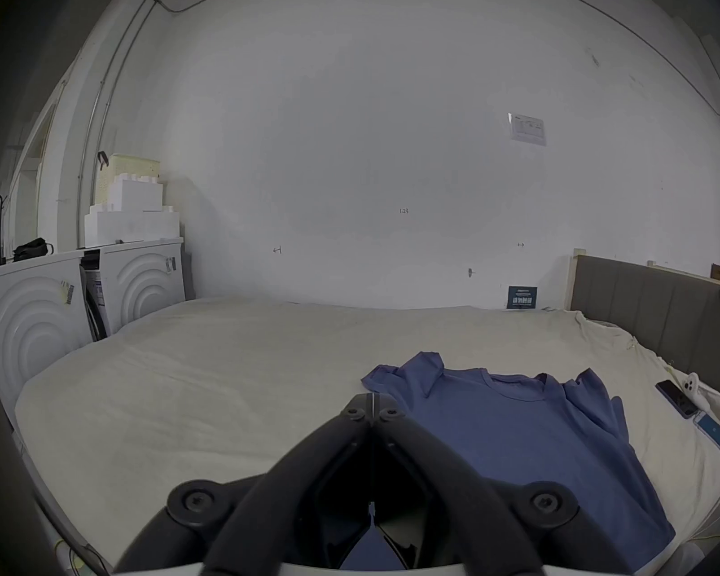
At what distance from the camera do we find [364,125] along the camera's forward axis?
1.098m

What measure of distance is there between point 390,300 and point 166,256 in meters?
1.225

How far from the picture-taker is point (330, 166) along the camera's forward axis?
1.165 metres

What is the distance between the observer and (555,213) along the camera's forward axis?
104.3 centimetres

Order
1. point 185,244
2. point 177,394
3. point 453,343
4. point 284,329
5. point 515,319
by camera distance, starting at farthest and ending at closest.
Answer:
point 185,244, point 515,319, point 284,329, point 453,343, point 177,394

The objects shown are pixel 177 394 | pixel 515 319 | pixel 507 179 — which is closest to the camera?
pixel 177 394

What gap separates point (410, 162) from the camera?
3.643 ft

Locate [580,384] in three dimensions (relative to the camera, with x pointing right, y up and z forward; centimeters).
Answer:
(52.2, -23.3, 42.5)

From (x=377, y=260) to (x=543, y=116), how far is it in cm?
125.4

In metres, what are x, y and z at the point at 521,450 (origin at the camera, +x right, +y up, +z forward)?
(0.273, -0.282, 0.318)

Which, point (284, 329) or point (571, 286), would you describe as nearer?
point (284, 329)

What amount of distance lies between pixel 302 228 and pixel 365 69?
3.082 feet

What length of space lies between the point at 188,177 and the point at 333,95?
101.3 cm

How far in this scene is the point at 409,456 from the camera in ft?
0.215

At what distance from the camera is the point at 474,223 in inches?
44.32

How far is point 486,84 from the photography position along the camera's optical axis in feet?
3.113

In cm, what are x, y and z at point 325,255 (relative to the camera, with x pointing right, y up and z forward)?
(-17.4, 16.3, 125.6)

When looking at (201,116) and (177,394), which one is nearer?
(177,394)

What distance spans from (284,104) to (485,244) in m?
1.302

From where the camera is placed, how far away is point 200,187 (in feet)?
4.193

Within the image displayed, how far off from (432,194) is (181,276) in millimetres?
1438

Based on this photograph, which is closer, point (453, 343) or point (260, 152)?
point (453, 343)

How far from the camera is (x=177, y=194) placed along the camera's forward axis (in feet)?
4.297
